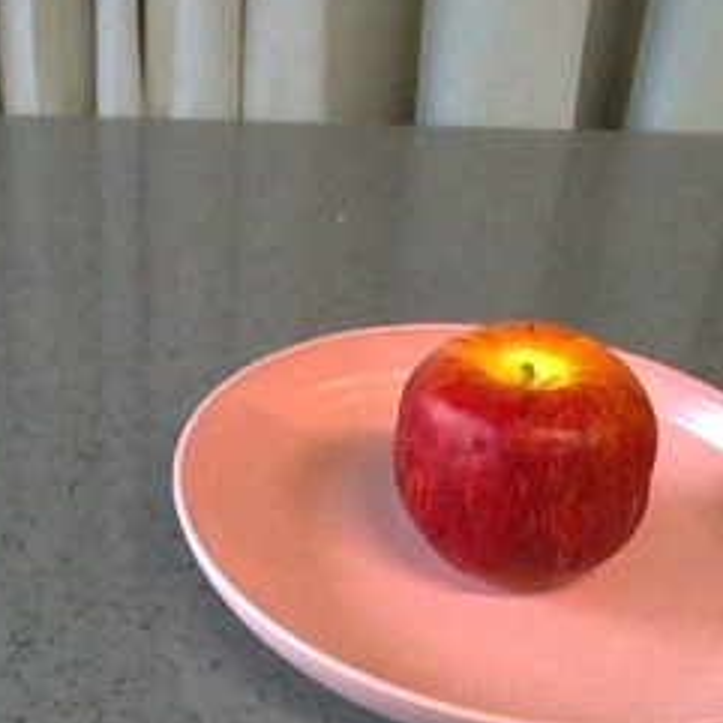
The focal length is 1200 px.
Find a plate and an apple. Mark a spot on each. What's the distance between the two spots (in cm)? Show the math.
Plate: at (694, 637), depth ≈ 32.0 cm
Apple: at (529, 427), depth ≈ 30.3 cm
Gap across the image ≈ 7.5 cm
Depth gap = 32.0 - 30.3 = 1.7 cm
Total distance = sqrt(gap across the image^2 + depth gap^2) = sqrt(7.5^2 + 1.7^2) = 7.7 cm
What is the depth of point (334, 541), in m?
0.36
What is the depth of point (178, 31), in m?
0.69
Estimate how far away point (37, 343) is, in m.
0.47
